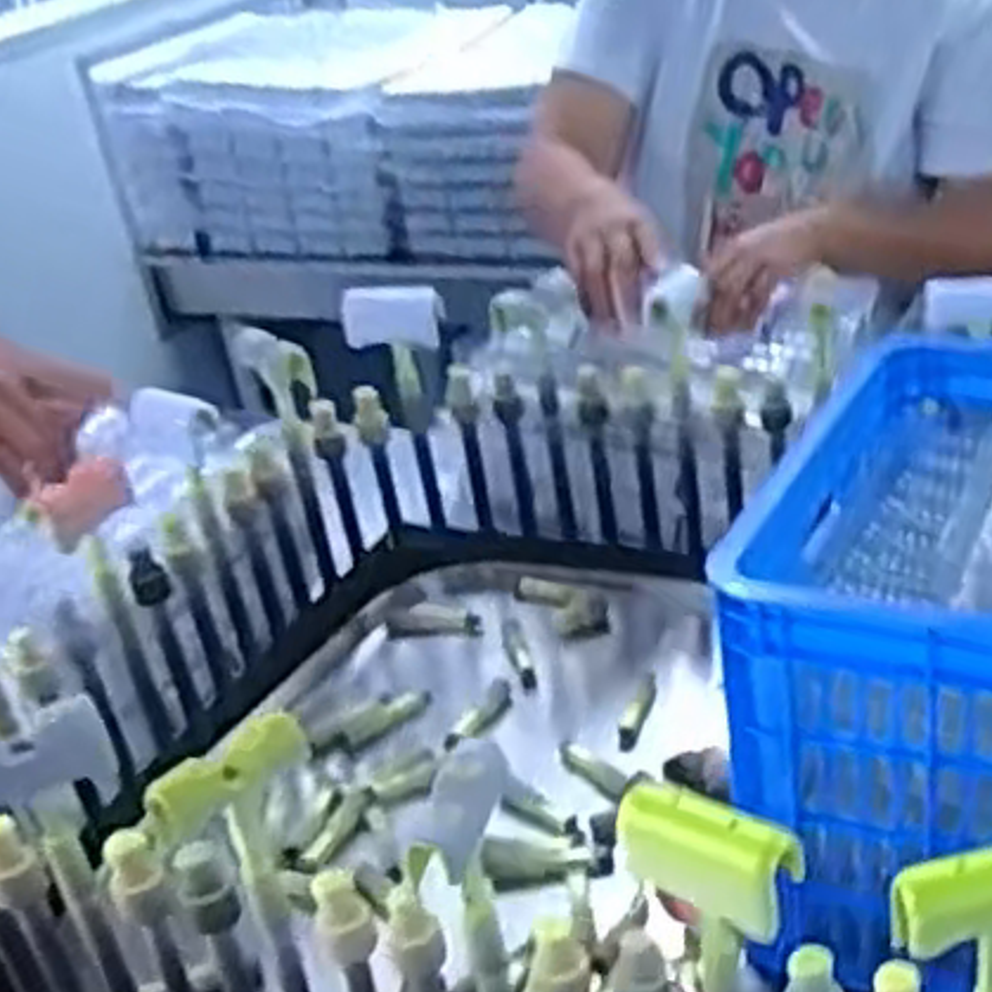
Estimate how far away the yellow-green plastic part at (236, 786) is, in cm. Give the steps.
Edge pixels: (152, 834), (303, 731)
True span ≈ 8.3 cm
Span in the image = √((303 − 152)² + (834 − 731)²) = 183 px
Focal length ≈ 1450 px
Depth = focal length × true span / span in the image = 1450 × 8.3 / 183 = 65.8 cm
